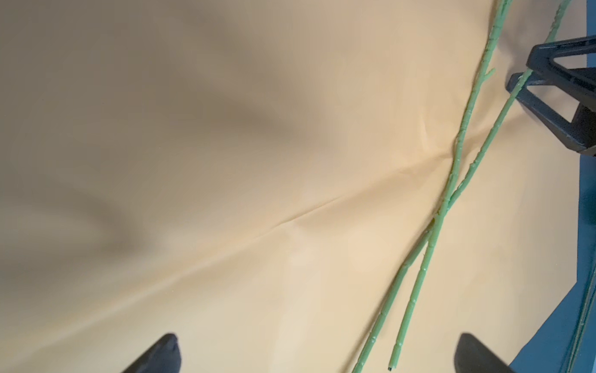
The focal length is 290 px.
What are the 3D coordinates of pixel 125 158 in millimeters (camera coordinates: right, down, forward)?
(-71, -11, 125)

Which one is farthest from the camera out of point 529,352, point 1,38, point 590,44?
point 529,352

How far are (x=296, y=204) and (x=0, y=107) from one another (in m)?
0.12

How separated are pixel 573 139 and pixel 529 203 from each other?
0.10m

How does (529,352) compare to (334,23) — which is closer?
(334,23)

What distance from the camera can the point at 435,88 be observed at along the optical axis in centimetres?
20.5

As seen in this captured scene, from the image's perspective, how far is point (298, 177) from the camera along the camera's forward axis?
0.16m

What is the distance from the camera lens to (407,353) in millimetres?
230

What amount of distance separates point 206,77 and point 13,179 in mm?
78

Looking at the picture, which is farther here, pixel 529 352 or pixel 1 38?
pixel 529 352

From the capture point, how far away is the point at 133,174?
127 mm

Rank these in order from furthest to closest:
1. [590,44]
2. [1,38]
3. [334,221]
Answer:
[590,44] > [334,221] > [1,38]

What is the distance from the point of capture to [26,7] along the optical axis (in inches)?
4.15

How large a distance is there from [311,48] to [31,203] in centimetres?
13.7

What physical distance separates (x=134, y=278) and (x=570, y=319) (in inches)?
23.17

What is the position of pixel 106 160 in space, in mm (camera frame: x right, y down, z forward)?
(-77, -10, 122)

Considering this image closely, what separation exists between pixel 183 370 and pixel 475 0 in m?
0.30

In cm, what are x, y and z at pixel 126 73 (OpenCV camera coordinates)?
(-6.8, -4.2, 12.1)

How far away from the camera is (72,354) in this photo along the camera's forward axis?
125mm

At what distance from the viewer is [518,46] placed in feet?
0.82

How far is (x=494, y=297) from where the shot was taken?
0.948 ft

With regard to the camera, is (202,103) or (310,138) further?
(310,138)

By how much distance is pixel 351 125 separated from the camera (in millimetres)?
175
